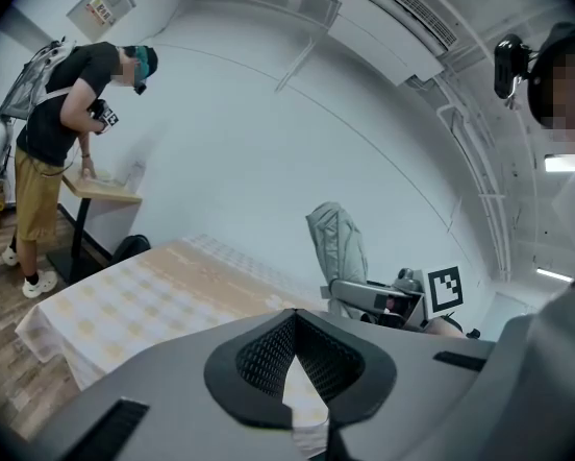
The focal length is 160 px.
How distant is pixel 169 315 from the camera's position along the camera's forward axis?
1.038ft

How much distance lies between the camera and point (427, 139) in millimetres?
1297

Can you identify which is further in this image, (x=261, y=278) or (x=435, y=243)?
(x=435, y=243)

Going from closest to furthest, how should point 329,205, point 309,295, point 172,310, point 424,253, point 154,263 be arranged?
point 329,205 → point 172,310 → point 154,263 → point 309,295 → point 424,253

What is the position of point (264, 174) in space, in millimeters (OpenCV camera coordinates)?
(-175, -412, 1120)

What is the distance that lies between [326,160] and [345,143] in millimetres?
242

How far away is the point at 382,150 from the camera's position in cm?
122.5

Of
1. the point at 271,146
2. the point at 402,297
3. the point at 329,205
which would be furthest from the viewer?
the point at 271,146

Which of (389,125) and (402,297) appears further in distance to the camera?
(389,125)

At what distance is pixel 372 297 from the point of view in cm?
17.6

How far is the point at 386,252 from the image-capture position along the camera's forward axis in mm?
1354

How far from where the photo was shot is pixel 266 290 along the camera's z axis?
76.3cm

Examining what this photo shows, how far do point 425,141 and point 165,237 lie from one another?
9.114ft

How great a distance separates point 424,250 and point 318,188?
1.471m

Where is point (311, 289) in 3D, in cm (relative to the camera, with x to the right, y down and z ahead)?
(18.3, 44.6, 113.6)

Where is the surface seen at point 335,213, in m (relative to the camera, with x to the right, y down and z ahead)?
(0.073, -0.026, 0.230)

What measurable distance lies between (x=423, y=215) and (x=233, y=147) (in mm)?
1965

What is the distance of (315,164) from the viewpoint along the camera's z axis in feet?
3.802

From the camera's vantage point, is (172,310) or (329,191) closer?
(172,310)

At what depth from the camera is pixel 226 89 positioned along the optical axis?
3.231 ft

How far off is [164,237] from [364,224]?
1659mm

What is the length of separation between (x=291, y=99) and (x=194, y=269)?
1381mm

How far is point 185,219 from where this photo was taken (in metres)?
1.084
